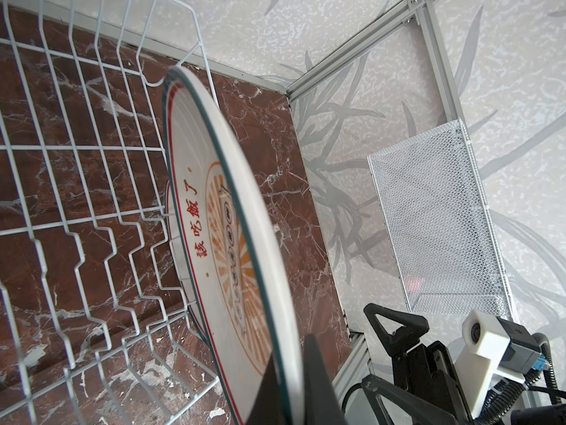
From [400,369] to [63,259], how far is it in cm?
42.0

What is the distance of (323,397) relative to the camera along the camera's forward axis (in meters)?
0.062

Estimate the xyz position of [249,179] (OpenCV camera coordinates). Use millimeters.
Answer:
(-8, -8, 63)

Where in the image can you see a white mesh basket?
(437, 220)

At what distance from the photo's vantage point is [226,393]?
164mm

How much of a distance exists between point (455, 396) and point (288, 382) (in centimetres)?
26.1

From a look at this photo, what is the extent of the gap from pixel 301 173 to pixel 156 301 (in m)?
0.450

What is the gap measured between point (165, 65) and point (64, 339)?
40.1cm

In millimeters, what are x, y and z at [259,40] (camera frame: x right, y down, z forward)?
(-49, -349, 521)

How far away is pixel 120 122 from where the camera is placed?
14.18 inches

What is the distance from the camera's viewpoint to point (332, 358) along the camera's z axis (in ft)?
1.965

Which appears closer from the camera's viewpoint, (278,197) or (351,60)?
(278,197)

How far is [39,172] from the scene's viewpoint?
0.949ft

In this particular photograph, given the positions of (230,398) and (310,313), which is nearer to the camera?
(230,398)

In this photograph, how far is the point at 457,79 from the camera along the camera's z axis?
48.8 cm

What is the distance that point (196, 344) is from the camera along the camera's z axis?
37.4 centimetres

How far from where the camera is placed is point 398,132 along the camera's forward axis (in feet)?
1.903

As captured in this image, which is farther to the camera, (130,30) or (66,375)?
(130,30)
